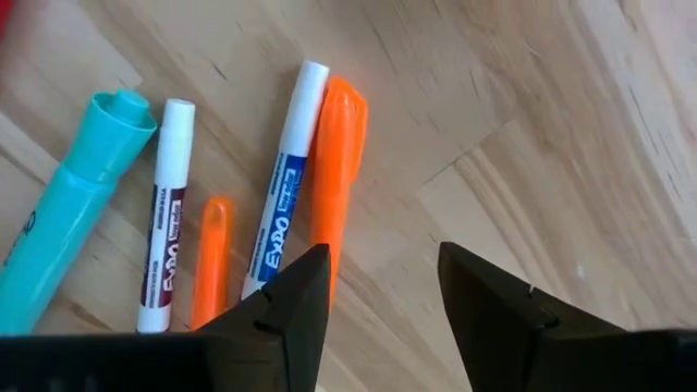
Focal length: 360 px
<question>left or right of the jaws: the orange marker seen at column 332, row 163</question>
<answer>left</answer>
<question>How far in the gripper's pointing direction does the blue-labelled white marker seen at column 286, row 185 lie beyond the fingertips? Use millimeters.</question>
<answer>around 15 mm</answer>
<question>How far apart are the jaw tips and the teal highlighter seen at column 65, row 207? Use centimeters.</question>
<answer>around 10 cm</answer>
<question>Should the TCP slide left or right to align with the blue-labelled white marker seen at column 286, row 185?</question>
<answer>left</answer>
